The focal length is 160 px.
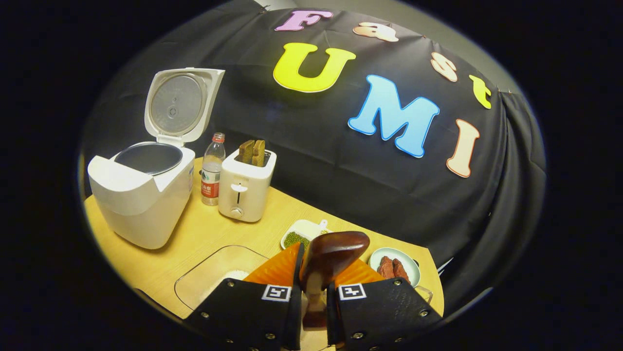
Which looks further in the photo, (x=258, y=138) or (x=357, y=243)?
(x=258, y=138)

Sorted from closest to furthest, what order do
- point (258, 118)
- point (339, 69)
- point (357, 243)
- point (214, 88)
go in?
point (357, 243)
point (214, 88)
point (339, 69)
point (258, 118)

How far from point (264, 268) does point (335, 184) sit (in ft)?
1.795

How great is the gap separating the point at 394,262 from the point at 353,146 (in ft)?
1.582

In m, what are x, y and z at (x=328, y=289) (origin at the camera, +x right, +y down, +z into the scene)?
(0.010, 0.076, 0.072)

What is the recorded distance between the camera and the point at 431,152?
51.0 cm

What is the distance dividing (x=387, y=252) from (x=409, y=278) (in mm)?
131

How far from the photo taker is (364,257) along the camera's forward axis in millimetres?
382

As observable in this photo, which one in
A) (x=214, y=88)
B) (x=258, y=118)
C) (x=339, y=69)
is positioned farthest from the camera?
(x=258, y=118)

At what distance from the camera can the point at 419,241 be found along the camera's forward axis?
60.5cm

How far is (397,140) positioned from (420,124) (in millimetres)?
138

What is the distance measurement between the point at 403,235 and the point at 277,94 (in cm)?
91.9

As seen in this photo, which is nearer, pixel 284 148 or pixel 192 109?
pixel 192 109

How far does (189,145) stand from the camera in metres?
0.637

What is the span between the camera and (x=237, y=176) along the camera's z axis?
0.315 m

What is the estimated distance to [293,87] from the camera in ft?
1.723

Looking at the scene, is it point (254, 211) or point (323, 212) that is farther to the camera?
point (323, 212)

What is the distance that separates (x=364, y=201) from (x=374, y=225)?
14.9 centimetres

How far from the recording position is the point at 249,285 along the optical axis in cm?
6.3

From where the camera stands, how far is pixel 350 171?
59.6 centimetres

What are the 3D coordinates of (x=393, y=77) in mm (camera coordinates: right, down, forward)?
(335, -476, 455)

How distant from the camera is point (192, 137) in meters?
0.321

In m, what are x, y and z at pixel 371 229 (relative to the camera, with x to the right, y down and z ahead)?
(0.268, 0.261, 0.640)
